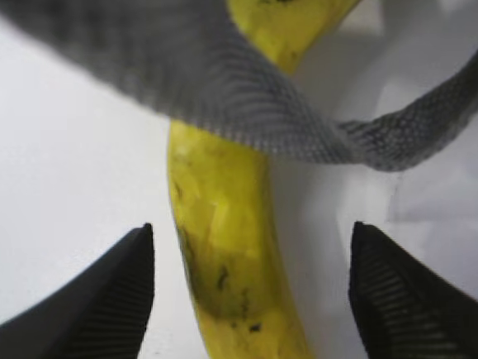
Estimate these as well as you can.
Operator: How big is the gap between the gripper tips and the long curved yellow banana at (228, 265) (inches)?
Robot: 0.3 in.
